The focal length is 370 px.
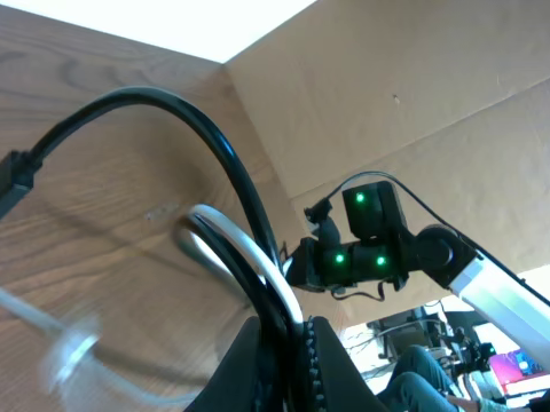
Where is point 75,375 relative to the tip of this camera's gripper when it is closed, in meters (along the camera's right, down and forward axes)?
(-0.196, 0.131, 0.269)

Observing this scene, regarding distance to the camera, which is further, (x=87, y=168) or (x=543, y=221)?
(x=543, y=221)

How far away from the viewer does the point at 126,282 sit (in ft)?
1.506

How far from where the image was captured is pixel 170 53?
78.3cm

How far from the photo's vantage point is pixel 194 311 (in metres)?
0.540

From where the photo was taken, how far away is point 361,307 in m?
1.053

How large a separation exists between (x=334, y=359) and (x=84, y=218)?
440 mm

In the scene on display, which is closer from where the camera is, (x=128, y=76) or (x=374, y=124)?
(x=128, y=76)

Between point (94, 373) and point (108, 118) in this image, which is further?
point (108, 118)

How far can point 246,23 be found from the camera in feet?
2.787

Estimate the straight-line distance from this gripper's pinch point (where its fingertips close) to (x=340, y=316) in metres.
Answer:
0.985

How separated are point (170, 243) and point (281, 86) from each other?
1.904 ft

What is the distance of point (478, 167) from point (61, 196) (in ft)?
2.767

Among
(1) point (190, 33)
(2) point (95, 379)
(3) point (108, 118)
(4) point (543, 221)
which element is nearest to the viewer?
(2) point (95, 379)

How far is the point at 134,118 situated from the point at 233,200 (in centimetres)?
25.1

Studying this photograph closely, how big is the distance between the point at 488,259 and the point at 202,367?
15.38 inches

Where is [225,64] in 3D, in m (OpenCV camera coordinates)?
(-0.134, -0.381, 1.008)

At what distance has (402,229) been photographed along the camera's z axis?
0.452 metres

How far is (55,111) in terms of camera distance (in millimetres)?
468

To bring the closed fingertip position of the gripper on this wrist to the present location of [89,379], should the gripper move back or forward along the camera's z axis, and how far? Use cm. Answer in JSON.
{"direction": "forward", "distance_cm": 27.9}

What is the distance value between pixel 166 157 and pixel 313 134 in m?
0.456

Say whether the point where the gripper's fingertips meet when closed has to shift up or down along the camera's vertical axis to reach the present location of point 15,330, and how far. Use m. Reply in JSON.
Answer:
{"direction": "down", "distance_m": 0.076}

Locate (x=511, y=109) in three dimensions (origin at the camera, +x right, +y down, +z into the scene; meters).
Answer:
(0.529, -0.217, 0.807)

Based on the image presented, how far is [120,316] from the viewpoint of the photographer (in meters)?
0.432

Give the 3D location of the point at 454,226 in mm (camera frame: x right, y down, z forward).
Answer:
(446, 50, 906)

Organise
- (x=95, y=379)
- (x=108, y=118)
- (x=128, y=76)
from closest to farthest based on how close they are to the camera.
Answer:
(x=95, y=379), (x=108, y=118), (x=128, y=76)

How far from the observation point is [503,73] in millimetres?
797
